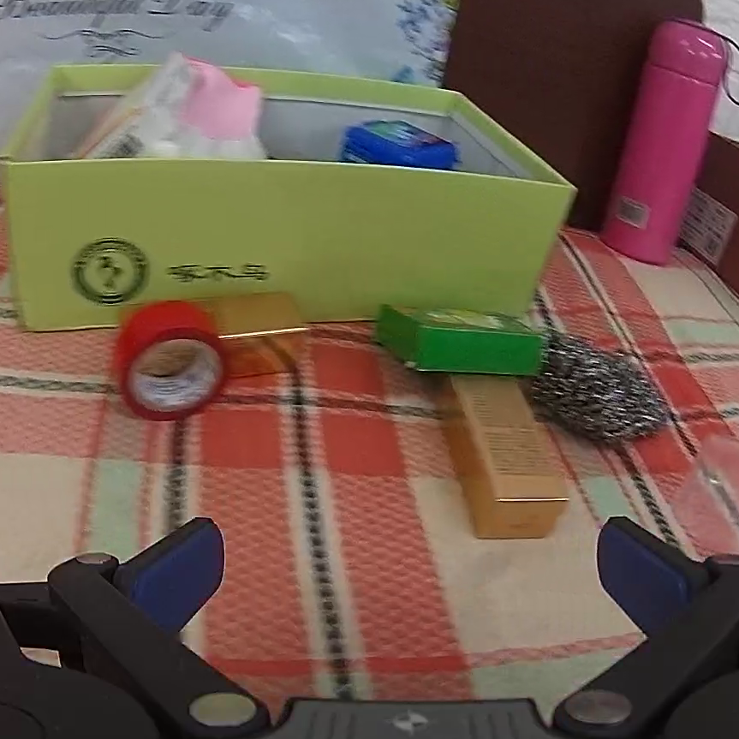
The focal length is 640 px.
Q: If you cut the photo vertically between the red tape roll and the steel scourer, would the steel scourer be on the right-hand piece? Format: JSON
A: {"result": "yes"}
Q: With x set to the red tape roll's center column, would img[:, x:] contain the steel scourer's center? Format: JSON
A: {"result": "yes"}
